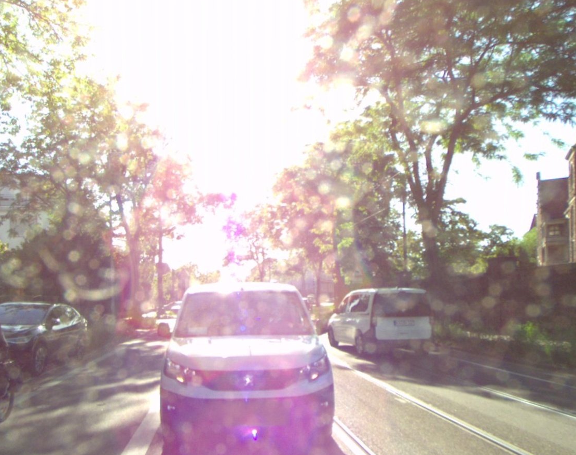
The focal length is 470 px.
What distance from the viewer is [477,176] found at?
20049 millimetres

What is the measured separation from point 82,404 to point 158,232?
33.7 meters

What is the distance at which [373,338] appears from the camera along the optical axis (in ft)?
37.7

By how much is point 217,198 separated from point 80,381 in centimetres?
2822

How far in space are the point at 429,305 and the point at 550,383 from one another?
3302 mm

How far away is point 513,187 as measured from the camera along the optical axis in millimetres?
18941

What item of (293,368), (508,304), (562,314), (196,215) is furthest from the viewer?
(196,215)

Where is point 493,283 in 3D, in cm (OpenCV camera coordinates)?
(757, 223, 1855)

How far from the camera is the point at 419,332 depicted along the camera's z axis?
10826 millimetres

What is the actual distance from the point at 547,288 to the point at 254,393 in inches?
567

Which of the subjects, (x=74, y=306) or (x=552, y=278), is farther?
(x=74, y=306)

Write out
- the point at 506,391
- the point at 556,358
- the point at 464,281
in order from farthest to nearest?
the point at 464,281, the point at 556,358, the point at 506,391

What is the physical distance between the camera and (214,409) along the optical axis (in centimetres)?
404

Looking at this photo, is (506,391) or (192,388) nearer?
(192,388)

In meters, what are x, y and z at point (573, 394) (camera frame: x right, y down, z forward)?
(4.78, 2.86, 8.19)

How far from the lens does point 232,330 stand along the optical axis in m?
6.47

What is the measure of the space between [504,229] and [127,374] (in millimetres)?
79471

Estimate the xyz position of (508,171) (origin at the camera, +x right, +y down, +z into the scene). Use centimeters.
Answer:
(795, -186, 1892)

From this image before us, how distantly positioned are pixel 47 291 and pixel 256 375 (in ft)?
83.1

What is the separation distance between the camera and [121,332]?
1723 centimetres

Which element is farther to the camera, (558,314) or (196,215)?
(196,215)

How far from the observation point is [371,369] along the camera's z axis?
10968 mm

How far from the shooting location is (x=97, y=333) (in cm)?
1517
